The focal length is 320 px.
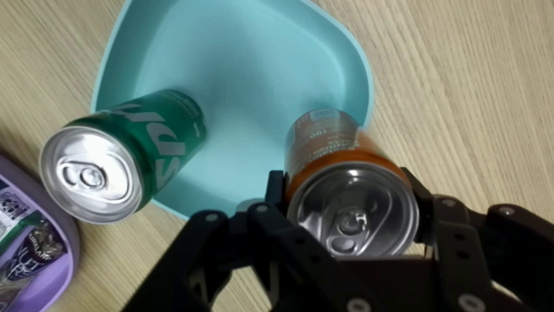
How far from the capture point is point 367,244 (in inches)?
5.66

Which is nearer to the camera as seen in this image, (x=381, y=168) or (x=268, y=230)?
(x=268, y=230)

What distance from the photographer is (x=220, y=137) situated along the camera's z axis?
26.2 cm

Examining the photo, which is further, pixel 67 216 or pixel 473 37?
pixel 67 216

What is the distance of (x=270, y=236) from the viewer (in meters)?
0.10

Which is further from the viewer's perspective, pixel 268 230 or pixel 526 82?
pixel 526 82

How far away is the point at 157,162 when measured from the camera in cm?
17.0

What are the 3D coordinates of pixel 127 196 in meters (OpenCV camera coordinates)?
(-0.079, 0.023, 0.162)

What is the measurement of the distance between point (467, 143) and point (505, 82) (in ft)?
0.17

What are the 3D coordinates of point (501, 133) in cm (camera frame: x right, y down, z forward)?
(17.8, -1.5, 25.3)

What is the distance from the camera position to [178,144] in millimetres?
195

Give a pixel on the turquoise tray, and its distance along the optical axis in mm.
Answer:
[233,56], 241 mm

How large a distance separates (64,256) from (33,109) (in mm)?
144

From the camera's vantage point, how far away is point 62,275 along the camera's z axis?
309 mm

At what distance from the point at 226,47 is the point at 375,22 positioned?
112 mm

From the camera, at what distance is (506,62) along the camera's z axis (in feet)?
0.77

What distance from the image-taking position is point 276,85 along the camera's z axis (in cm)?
24.6

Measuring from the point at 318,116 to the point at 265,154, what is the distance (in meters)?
0.09
